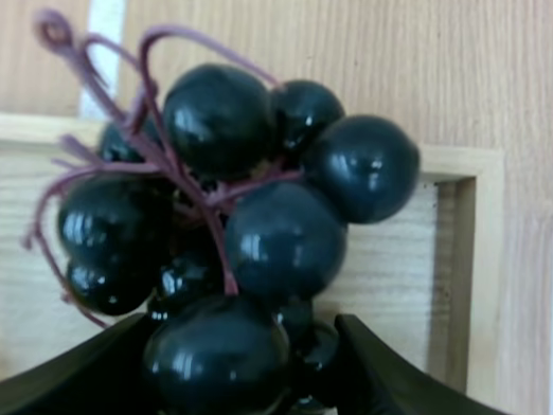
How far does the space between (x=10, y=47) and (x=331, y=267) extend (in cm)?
16.5

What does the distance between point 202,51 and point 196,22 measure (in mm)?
13

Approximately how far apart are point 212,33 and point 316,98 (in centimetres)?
8.2

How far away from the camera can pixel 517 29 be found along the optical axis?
6.33 inches

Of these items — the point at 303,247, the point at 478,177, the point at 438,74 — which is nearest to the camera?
the point at 303,247

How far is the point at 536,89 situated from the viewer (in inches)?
6.22

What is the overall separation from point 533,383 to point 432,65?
12.7 cm

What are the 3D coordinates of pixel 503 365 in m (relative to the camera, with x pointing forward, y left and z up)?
(0.147, -0.084, -0.059)

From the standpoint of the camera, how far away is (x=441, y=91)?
6.30 inches

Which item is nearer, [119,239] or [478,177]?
[119,239]

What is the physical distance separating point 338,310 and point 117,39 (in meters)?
0.14

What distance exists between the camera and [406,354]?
142mm

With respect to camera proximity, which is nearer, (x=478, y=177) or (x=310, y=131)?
(x=310, y=131)

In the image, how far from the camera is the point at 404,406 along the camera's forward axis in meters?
0.07

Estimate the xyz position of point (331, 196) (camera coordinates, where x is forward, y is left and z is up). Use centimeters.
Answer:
(9.8, -1.3, 0.3)

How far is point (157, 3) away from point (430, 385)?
0.556ft

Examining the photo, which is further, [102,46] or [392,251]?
[102,46]

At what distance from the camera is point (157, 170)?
10.6 centimetres

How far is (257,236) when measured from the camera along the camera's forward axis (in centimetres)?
8.9

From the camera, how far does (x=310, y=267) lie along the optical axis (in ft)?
0.29

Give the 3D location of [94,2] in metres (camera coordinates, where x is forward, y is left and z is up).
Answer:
(0.172, 0.074, 0.084)

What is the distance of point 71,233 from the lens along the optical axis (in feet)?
0.32

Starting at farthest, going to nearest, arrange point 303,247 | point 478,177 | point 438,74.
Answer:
point 438,74 > point 478,177 > point 303,247
